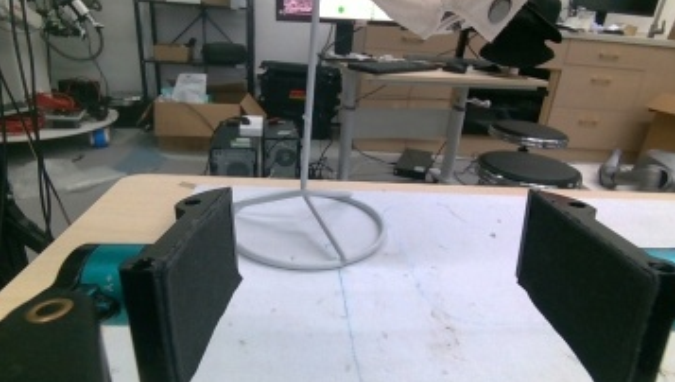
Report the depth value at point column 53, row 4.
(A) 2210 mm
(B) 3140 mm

A

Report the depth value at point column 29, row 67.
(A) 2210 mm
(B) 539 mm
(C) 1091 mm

A

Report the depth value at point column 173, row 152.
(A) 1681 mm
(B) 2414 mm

B

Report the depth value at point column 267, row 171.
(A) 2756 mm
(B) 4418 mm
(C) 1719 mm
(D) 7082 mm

C

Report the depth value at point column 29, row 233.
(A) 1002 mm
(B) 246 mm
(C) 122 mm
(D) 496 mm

A

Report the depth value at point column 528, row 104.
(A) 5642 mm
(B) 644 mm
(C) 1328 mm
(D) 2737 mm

D

